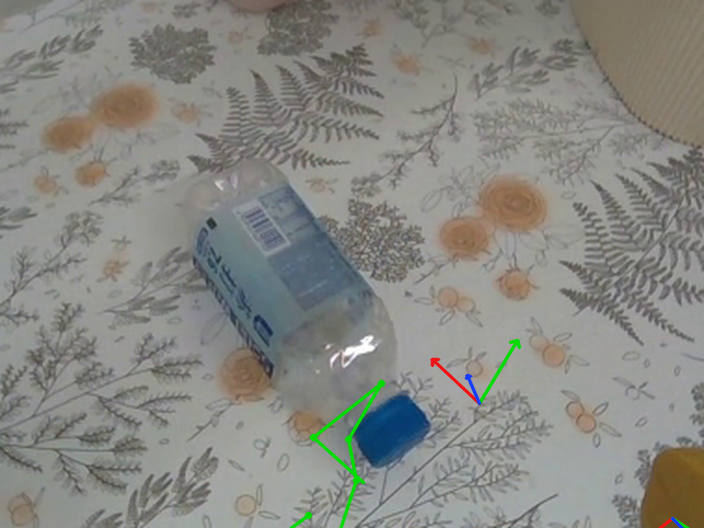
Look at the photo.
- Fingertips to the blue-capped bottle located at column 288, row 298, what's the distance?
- 240 mm
